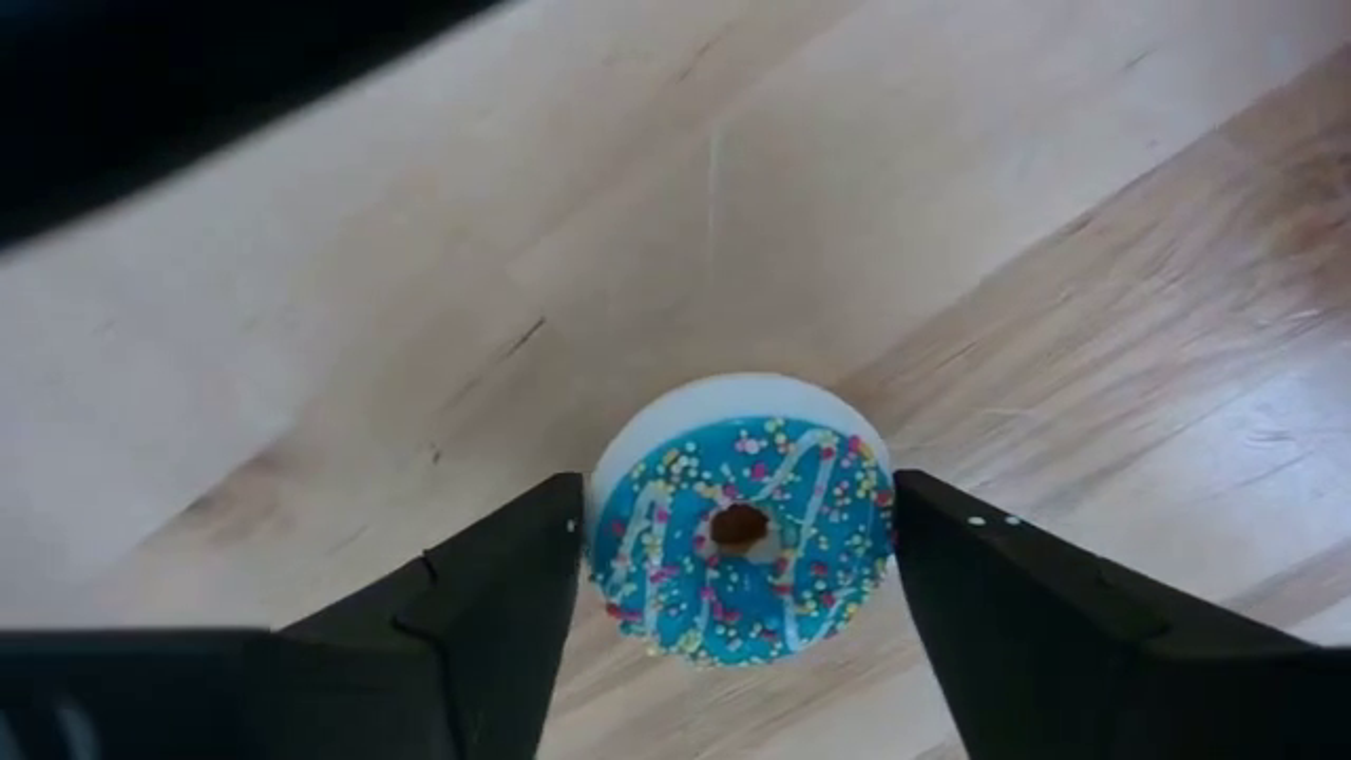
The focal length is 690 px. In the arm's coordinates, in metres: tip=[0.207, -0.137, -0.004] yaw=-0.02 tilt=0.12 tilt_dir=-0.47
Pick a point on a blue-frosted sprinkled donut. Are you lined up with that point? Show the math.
Blue-frosted sprinkled donut: at (737, 543)
Spot straight below the gripper: (744, 506)
Error right in the image ≈ -0.002 m
Error up in the image ≈ 0.000 m
Image right, in the arm's axes = (cos(yaw), sin(yaw)) = (cos(-0.02), sin(-0.02)) = (1.000, -0.020)
Image up, in the arm's axes = (-sin(yaw), cos(yaw)) = (0.020, 1.000)
Move = error right * image right + error up * image up = -0.002 * (1.000, -0.020) + 0.000 * (0.020, 1.000) = (-0.002, 0.000) m
Goal = tip + move = (0.207, -0.137) + (-0.002, 0.000) = (0.205, -0.137) m
Length of the move = sqrt((-0.002)^2 + 0.000^2) = 0.002 m
Lined up (within 0.02 m)? 0.002 < 0.02, so yes
